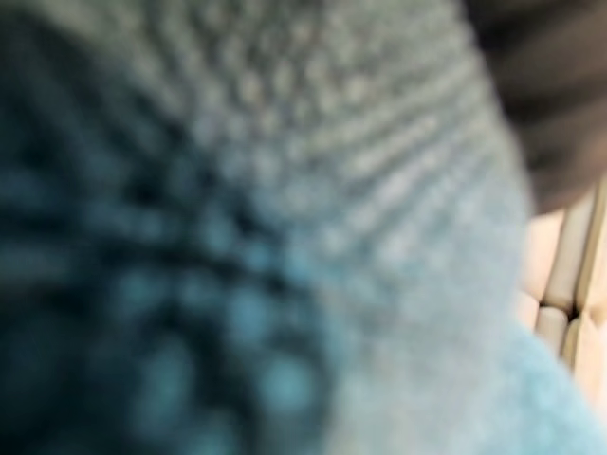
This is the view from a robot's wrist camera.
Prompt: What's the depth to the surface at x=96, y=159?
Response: About 4.9 cm from the camera.

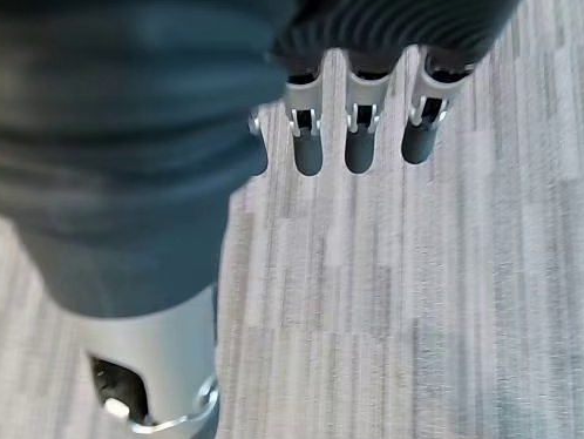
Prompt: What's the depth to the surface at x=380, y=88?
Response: About 13.7 cm from the camera.

